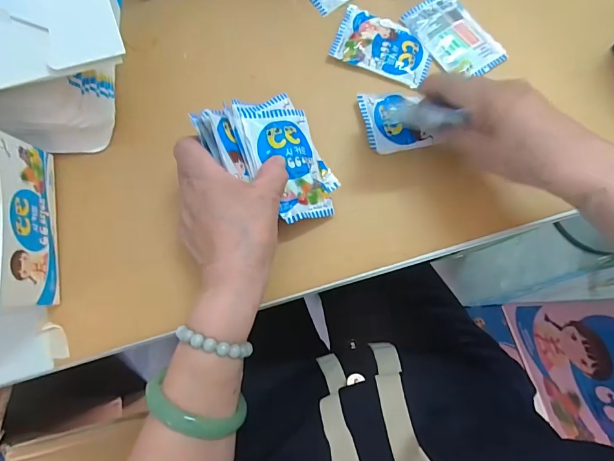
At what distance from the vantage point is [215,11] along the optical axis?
414mm

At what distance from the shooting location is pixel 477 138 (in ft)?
0.973

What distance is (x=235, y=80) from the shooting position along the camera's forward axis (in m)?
0.403

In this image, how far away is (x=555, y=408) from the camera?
67.7 cm

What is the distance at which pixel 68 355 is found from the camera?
328mm

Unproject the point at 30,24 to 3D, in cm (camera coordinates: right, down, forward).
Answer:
(-21.3, -15.8, 28.9)

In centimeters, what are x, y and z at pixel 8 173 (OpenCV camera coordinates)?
(-23.1, -4.4, 29.1)

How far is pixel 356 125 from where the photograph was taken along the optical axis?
37.3 cm

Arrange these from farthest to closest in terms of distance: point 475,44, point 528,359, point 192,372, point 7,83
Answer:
point 528,359, point 475,44, point 7,83, point 192,372

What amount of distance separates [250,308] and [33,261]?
0.608 ft

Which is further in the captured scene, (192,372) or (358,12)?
(358,12)

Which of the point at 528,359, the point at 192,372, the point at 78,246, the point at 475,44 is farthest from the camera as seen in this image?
the point at 528,359

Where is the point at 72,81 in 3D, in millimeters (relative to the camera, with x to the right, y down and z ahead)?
(-210, -134, 337)

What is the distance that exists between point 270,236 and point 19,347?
246 millimetres

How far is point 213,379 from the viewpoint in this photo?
0.887 feet

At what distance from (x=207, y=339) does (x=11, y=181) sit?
199 millimetres

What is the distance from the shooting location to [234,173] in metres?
0.299

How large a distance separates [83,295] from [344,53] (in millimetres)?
348

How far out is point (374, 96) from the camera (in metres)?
0.376

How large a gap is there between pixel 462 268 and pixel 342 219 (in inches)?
29.61

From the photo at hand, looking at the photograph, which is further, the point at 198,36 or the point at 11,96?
the point at 198,36

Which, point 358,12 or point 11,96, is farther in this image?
point 358,12

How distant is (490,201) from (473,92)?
0.113 meters
